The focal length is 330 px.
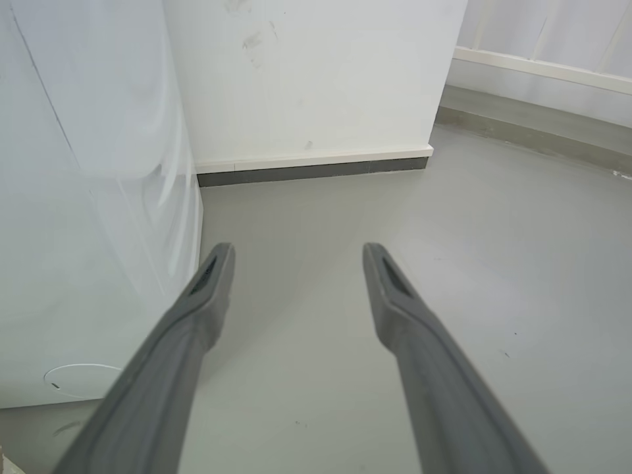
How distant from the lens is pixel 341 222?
82.1 cm

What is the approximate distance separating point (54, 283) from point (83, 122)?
15.8 cm

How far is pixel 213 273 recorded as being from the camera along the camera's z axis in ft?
0.313

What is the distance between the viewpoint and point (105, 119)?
27.5cm

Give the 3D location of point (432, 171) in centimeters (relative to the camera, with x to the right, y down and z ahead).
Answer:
(35.8, -20.2, 102.0)

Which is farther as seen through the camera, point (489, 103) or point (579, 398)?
point (489, 103)

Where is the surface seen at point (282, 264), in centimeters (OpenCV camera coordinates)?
(-7.5, 6.1, 71.0)

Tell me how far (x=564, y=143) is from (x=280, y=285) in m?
1.067

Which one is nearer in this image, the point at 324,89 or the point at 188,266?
the point at 188,266

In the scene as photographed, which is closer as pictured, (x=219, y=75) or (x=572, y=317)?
(x=572, y=317)

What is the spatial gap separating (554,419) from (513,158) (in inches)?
33.28

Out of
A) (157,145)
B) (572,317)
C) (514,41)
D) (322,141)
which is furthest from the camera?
(514,41)

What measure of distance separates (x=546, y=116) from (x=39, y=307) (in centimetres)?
153.9

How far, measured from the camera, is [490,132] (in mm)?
1225

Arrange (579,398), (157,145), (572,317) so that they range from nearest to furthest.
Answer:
(157,145) → (579,398) → (572,317)

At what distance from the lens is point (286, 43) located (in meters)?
0.729

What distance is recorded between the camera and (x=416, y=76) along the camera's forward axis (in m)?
0.840

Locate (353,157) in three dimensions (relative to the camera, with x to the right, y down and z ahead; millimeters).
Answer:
(106, -231, 941)

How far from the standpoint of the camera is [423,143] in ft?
3.188

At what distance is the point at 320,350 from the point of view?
562 mm

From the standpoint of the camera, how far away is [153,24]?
1.644 ft

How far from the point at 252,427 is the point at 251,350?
12.3cm

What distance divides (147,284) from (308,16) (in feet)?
2.192
